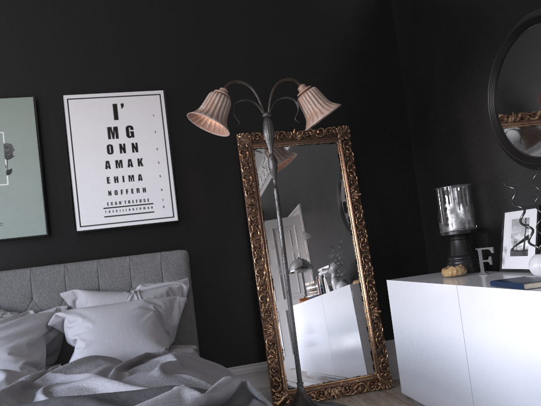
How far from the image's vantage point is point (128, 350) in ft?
10.2

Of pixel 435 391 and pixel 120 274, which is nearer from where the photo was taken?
pixel 435 391

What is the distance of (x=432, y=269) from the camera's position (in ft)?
14.5

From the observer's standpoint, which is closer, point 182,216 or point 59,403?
point 59,403

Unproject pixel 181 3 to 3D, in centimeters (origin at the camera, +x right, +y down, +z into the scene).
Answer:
(-74, -164, 428)

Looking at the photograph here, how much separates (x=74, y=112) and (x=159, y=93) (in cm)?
66

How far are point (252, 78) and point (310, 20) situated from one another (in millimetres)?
764

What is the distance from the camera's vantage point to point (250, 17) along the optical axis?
440cm

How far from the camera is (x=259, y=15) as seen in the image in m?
4.42

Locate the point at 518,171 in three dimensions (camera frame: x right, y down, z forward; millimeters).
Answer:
(1589, -202, 3293)

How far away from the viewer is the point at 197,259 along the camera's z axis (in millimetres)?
4067

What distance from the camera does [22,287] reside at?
11.9ft

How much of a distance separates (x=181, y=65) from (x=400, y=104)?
76.6 inches

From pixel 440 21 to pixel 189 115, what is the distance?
2.08 meters

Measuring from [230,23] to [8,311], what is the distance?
9.29ft

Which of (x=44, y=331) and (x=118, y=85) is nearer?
(x=44, y=331)

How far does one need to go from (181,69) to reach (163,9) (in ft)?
1.67

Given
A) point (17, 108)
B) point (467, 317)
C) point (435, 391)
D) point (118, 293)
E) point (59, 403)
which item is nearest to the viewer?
point (59, 403)

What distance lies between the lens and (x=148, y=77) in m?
4.15

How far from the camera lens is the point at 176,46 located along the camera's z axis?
13.9 ft

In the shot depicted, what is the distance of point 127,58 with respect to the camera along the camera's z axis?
4.13 m

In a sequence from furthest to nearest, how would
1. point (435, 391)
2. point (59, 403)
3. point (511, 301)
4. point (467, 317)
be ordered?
point (435, 391), point (467, 317), point (511, 301), point (59, 403)

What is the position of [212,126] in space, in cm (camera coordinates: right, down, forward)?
(-41, -54, 365)
